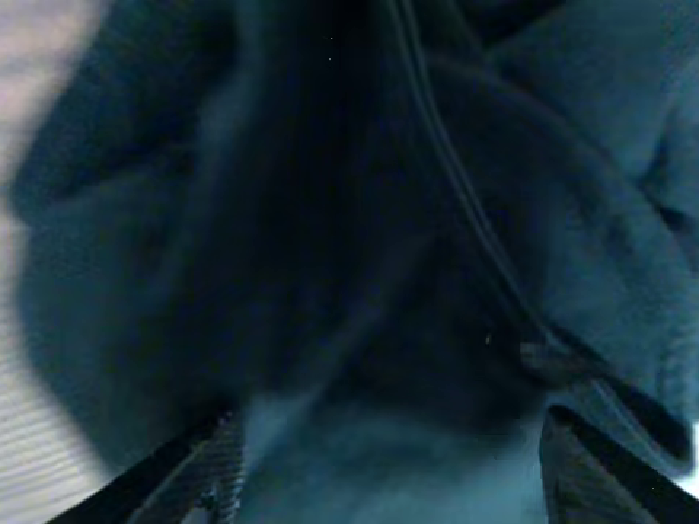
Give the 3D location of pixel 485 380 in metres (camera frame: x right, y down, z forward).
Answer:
(0.036, 0.031, 0.122)

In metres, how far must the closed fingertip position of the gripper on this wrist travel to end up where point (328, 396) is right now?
0.03

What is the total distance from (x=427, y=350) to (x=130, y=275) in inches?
3.25

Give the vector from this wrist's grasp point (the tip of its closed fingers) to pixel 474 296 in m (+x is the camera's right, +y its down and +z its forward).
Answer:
(0.026, -0.025, 0.024)

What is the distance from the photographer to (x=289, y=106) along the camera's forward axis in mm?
119

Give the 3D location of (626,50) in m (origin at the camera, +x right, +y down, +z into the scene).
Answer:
(0.064, -0.049, 0.103)

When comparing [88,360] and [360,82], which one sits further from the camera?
[88,360]

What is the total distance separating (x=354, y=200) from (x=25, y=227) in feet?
0.30

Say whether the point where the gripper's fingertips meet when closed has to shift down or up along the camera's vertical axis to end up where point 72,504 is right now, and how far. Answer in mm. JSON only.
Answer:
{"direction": "down", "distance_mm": 44}

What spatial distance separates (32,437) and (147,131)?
103 millimetres

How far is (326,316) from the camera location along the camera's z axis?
0.408ft

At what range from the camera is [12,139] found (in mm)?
132

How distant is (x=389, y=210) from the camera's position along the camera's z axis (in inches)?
4.67

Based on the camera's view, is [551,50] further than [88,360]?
No

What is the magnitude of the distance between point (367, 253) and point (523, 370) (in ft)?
0.17

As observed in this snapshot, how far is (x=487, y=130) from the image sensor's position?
4.35 inches

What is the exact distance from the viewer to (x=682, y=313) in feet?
0.36

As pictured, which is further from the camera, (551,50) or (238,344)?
(238,344)

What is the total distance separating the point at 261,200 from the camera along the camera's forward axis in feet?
0.41

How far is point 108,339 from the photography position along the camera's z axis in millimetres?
136

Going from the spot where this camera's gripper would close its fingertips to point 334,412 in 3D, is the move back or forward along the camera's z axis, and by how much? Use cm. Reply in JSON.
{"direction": "forward", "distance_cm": 3.2}

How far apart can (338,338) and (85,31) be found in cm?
10.2

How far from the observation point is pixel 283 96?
0.12 m

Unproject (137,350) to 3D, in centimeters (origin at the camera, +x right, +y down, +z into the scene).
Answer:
(-5.8, 2.4, 13.5)

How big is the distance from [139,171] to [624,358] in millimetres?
136
